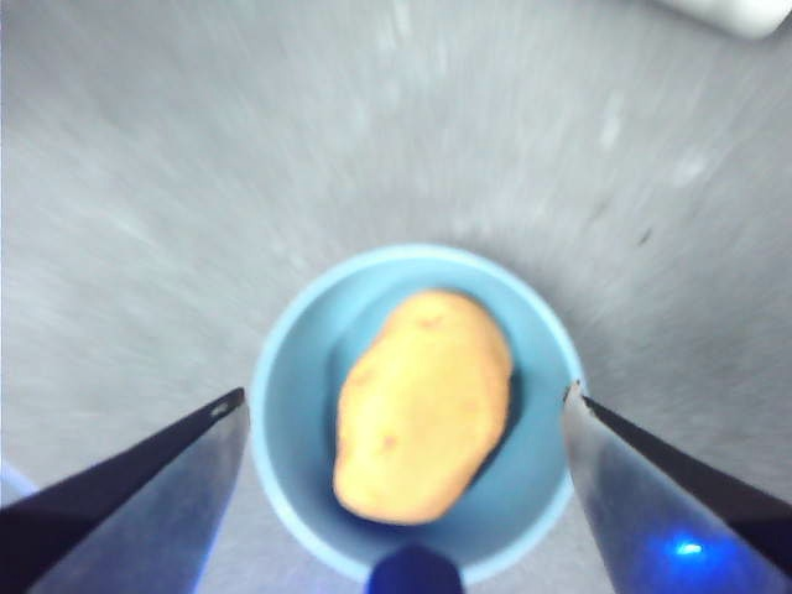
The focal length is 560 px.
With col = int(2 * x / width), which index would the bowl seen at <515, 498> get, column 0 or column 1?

column 1

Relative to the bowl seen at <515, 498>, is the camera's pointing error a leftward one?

yes

